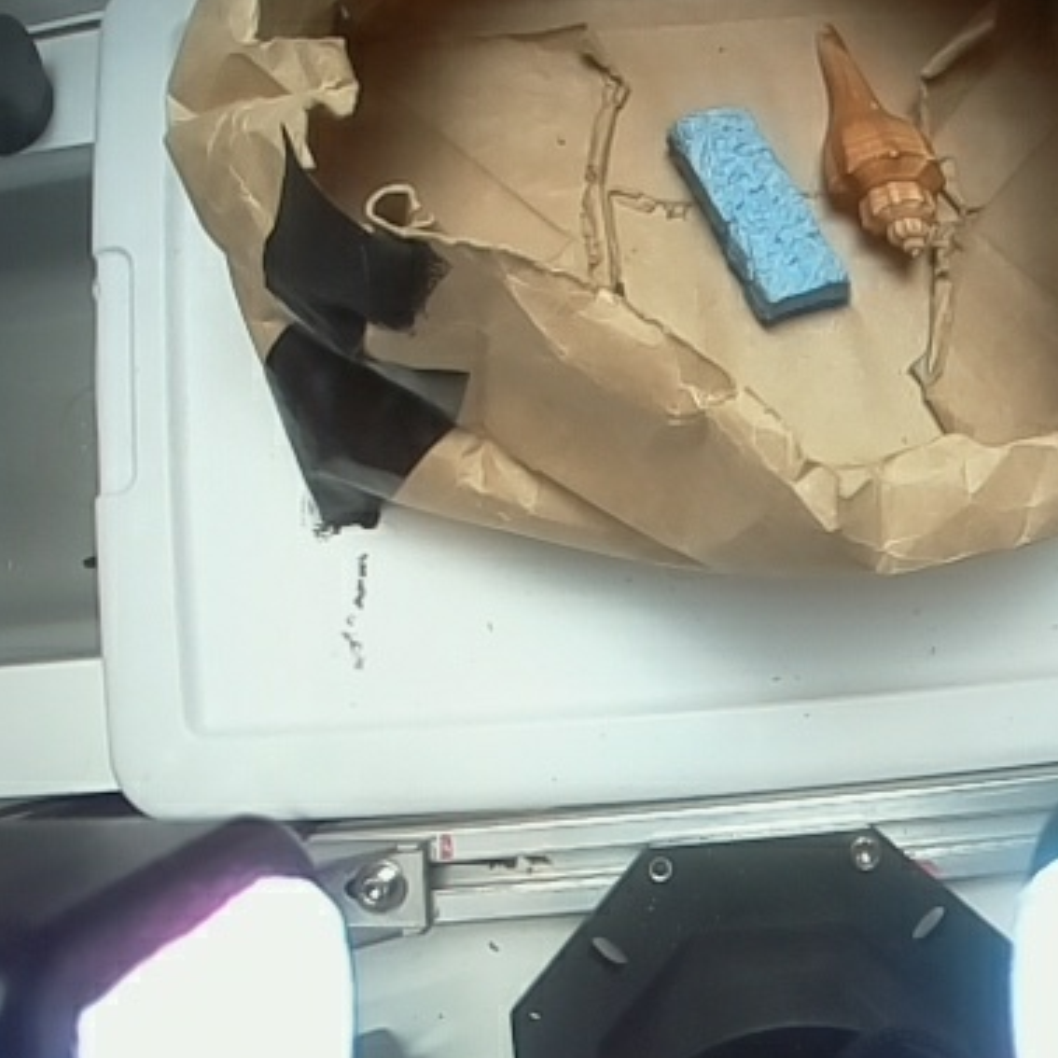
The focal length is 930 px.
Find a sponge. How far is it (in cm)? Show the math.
Position in the image: (757, 211)
Opposite edges: (704, 110), (809, 311)
Size in pixels = √((809 − 704)² + (311 − 110)²) = 227 px
True size ≈ 7.4 cm
Distance = focal length × true size ÷ size in pixels = 930 × 7.4 ÷ 227 = 30.3 cm
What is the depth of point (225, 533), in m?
0.309
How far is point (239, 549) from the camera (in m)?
0.308
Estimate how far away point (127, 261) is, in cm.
31.7
